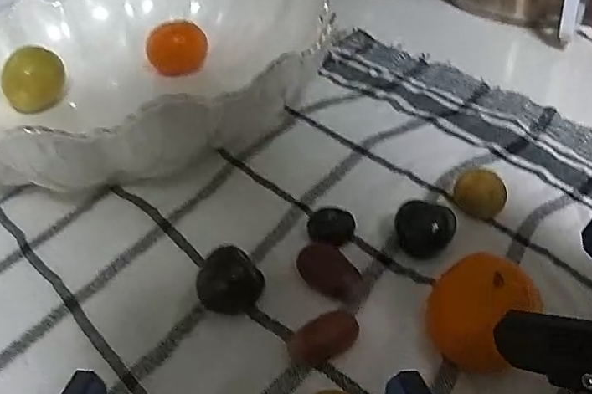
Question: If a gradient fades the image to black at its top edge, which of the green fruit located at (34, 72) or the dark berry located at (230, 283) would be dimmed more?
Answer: The green fruit

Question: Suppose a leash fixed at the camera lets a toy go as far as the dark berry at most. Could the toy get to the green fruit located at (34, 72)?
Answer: No

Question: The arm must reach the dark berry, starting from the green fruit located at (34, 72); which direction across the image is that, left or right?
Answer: Right

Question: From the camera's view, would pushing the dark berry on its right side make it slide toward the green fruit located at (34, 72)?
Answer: Yes

